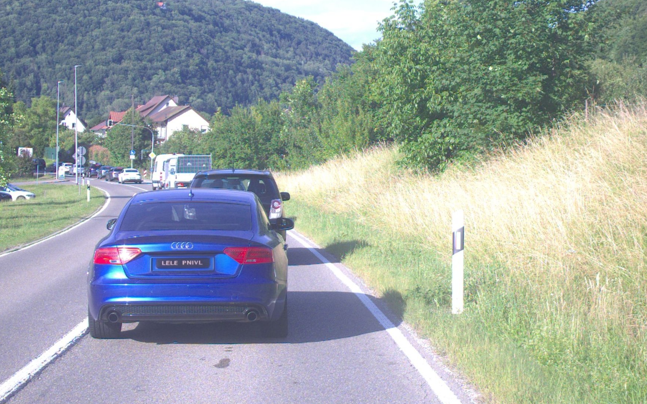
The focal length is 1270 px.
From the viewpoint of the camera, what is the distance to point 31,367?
9984 mm

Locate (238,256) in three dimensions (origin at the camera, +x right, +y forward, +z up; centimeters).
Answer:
(-73, 1077, -46)

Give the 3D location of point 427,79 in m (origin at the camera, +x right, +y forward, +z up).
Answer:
(3.38, 41.09, 3.95)

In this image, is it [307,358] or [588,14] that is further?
[588,14]

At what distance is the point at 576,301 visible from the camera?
11028mm

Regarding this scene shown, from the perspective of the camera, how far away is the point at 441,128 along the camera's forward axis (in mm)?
42794

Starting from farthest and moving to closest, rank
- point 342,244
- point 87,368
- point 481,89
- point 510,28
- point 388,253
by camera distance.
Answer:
point 481,89, point 510,28, point 342,244, point 388,253, point 87,368

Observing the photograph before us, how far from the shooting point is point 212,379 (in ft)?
31.2

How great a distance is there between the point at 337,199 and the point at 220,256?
30539mm

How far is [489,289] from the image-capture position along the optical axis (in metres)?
13.7

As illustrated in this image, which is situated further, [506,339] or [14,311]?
[14,311]

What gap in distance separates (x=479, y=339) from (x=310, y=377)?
7.15ft

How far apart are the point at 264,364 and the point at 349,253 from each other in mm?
13300

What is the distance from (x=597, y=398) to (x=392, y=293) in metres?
7.92

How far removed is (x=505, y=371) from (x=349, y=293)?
23.1 feet

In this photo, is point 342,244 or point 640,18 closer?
point 342,244

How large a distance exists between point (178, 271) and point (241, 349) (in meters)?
0.93

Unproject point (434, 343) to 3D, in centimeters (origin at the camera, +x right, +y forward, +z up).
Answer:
(103, 1172, -130)

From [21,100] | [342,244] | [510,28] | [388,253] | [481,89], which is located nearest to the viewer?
[388,253]

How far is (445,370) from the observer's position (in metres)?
10.1

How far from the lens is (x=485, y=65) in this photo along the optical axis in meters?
33.9

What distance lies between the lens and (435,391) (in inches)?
356

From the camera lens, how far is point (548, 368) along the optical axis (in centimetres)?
913
